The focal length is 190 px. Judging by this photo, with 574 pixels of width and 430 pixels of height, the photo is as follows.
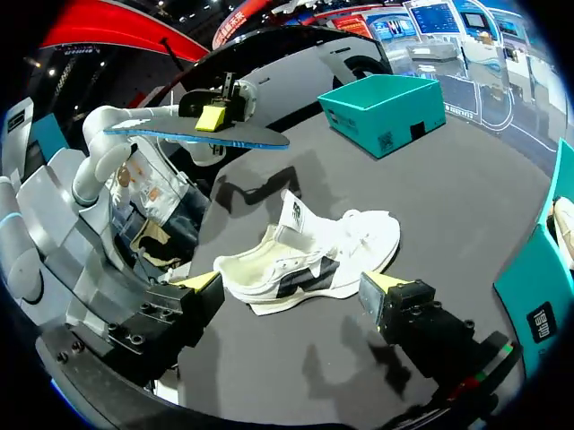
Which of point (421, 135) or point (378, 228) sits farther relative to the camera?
point (421, 135)

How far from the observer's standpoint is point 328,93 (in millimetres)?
649

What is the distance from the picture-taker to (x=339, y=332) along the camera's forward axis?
0.221 m

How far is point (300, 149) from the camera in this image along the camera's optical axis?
2.322ft

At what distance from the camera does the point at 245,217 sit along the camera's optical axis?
549 millimetres

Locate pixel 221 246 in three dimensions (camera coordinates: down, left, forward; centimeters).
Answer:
(11.3, 19.2, 49.8)

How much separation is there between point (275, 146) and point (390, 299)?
16.4 cm

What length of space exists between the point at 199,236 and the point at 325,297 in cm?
49.7

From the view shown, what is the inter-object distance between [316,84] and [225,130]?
2.598 m

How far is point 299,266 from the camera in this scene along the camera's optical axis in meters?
0.230

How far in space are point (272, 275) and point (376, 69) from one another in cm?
312.7

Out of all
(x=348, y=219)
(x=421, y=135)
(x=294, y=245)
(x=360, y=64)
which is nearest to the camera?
(x=294, y=245)

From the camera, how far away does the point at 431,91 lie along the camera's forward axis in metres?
0.339

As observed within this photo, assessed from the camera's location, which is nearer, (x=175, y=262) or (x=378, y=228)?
(x=378, y=228)

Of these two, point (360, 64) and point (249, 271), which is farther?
point (360, 64)

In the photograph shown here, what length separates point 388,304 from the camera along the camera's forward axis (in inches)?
2.84

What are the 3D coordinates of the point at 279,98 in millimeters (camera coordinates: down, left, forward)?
(-1450, 158, 2262)

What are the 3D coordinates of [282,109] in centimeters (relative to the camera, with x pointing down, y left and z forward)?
(-131.8, 11.2, 237.0)

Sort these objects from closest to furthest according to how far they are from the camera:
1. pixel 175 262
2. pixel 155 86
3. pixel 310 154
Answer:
pixel 310 154
pixel 175 262
pixel 155 86

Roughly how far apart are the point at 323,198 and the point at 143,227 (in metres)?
2.062

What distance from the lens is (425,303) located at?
0.061 metres

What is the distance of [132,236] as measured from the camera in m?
1.619

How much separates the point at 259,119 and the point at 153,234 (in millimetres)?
1972
